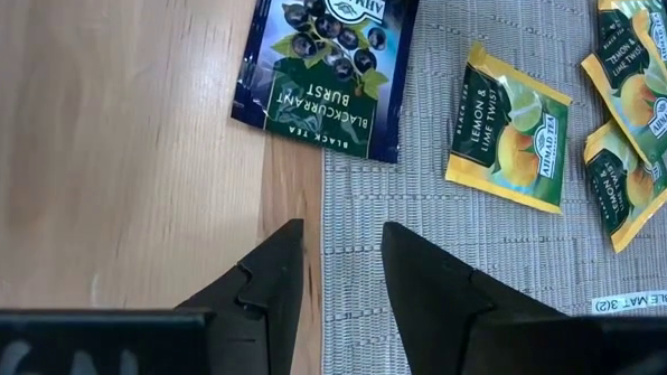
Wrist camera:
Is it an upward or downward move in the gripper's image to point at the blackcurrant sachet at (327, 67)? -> Judging by the wrist camera, the tool tip reaches alignment with the blackcurrant sachet at (327, 67) by moving up.
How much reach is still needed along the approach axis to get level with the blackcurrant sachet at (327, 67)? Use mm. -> Depth-wise, along the approach, the blackcurrant sachet at (327, 67) lies in front of the fingers by 42 millimetres.
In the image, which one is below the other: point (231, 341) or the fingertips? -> In the image, point (231, 341) is below the fingertips.
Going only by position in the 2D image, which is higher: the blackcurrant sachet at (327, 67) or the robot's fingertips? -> In the 2D image, the blackcurrant sachet at (327, 67) appears higher than the robot's fingertips.
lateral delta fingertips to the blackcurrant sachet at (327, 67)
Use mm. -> The off-center distance of the blackcurrant sachet at (327, 67) from the gripper centerline is 7 millimetres to the left.
